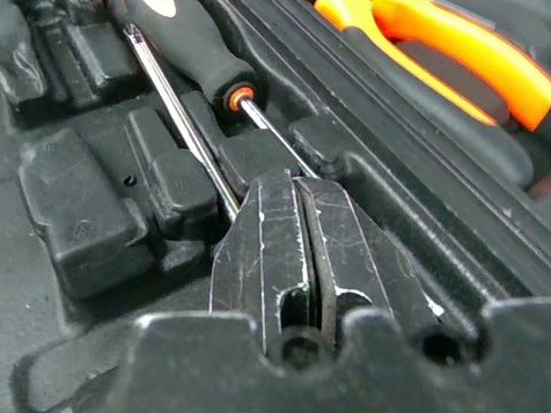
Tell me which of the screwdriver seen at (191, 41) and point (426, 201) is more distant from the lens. Looks like the screwdriver seen at (191, 41).
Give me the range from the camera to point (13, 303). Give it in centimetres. Point (13, 303) sits about 11.4 cm away.
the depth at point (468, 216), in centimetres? 10.7 cm.
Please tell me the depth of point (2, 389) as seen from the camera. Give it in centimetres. Roughly 10.2 cm.
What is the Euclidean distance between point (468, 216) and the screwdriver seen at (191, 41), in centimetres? Roughly 9.9 cm in a straight line.
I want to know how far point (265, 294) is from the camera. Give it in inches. 2.5 in or so.
